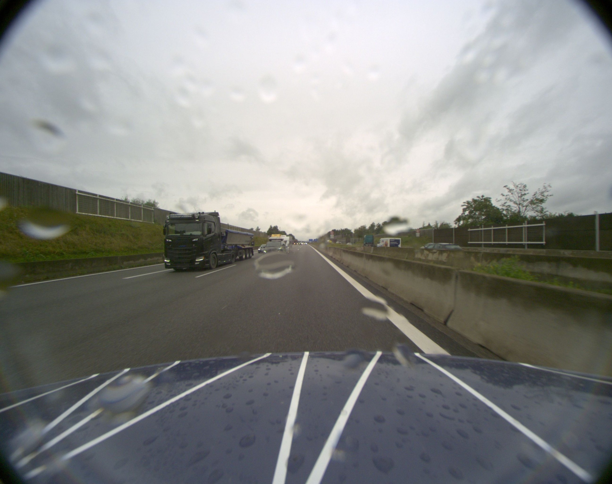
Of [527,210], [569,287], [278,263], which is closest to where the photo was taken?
[569,287]

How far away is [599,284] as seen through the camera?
5889 millimetres

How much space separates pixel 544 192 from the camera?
128 ft

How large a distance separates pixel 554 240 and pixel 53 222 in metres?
45.8

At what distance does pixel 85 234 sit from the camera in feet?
58.4

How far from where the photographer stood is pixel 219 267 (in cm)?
1477

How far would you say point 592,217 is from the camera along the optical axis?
19145 mm

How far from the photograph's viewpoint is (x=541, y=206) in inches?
1543

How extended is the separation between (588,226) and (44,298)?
36.6 m

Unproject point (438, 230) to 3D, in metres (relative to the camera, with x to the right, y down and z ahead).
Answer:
(25.28, -2.59, 41.27)

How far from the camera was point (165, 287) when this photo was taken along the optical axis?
8.76 m

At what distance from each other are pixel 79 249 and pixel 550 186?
217 feet

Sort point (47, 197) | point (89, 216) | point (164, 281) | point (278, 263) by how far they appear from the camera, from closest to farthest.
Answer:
point (164, 281) → point (278, 263) → point (47, 197) → point (89, 216)

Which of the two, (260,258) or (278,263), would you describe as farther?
(260,258)

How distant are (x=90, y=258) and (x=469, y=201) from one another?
59.1 metres

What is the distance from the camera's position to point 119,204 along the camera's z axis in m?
26.0

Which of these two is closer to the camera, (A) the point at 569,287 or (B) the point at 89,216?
(A) the point at 569,287

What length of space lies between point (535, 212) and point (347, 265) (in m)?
47.8

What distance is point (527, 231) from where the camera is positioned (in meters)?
24.6

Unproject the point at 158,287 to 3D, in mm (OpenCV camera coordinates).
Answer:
(-6173, 1794, 8898)

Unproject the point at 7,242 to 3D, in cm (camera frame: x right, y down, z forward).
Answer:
(-1798, -9, 1289)

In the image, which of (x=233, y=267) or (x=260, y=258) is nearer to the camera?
(x=233, y=267)

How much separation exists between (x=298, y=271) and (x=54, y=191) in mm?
24164
